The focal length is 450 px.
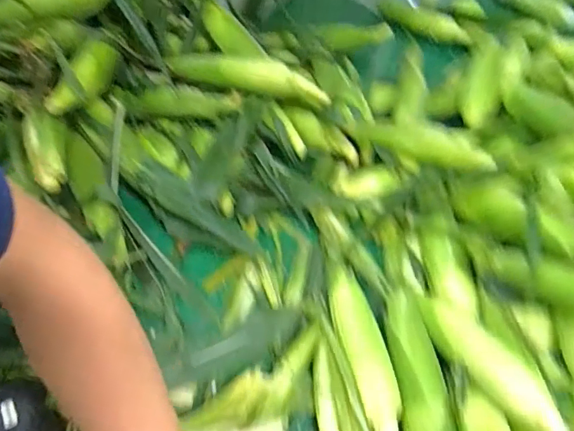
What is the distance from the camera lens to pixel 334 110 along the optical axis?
72.2 cm

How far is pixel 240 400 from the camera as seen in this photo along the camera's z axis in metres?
0.477

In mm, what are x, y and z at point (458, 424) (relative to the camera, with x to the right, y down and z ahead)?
(170, 211, 479)

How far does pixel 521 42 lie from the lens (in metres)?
0.993

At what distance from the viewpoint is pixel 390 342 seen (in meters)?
0.557

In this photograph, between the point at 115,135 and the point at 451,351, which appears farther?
the point at 115,135

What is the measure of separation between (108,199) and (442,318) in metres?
0.447

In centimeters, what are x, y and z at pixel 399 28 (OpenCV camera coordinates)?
(22.5, -38.3, 94.9)

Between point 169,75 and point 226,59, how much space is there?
95 mm

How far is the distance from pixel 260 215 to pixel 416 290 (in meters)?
0.235

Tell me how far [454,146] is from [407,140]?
67mm

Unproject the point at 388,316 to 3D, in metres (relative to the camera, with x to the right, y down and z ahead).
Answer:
(0.123, 0.125, 0.578)

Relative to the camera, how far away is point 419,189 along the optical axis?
2.219 ft

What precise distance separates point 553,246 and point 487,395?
188 mm

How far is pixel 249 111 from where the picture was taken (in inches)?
27.89

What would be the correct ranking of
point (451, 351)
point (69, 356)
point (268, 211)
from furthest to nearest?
point (268, 211), point (451, 351), point (69, 356)

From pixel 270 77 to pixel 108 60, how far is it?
0.247 meters

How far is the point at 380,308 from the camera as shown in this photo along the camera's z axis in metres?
0.589

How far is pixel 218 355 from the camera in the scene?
514 mm

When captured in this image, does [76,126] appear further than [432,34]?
No

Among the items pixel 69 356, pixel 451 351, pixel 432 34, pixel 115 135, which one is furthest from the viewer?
pixel 432 34

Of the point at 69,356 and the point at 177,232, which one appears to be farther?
the point at 177,232

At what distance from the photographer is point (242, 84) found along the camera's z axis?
0.726 m
